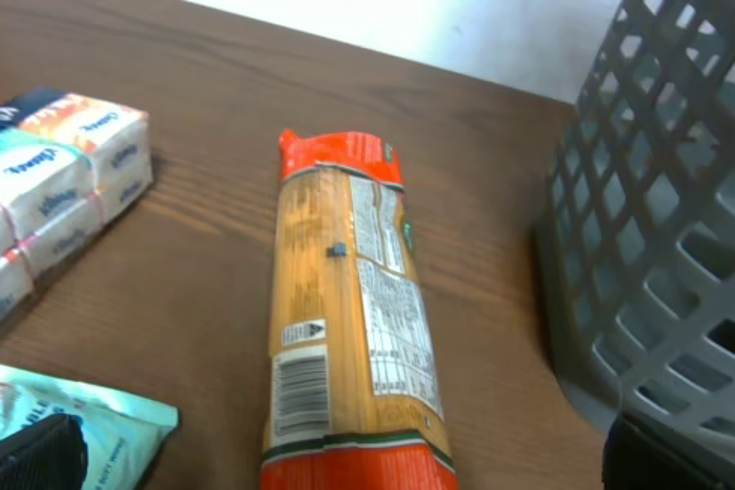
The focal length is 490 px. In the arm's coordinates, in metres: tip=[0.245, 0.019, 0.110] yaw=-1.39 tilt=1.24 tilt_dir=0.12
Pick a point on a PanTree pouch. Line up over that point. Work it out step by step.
PanTree pouch: at (6, 396)
Going straight down, the gripper lands: below the image
Offset right in the image ≈ -0.095 m
Offset up in the image ≈ 0.044 m
Image right, in the arm's axes = (cos(yaw), sin(yaw)) = (cos(-1.39), sin(-1.39)) = (0.180, -0.984)
Image up, in the arm's axes = (-sin(yaw), cos(yaw)) = (0.984, 0.180)
Move = offset right · image right + offset up · image up = -0.095 · (0.180, -0.984) + 0.044 · (0.984, 0.180) = (0.026, 0.101) m
New position = tip + move = (0.245, 0.019) + (0.026, 0.101) = (0.271, 0.120) m
Length of the move = √(0.026² + 0.101²) = 0.104 m
Already lined up (within 0.02 m)? 0.104 ≥ 0.02, so no
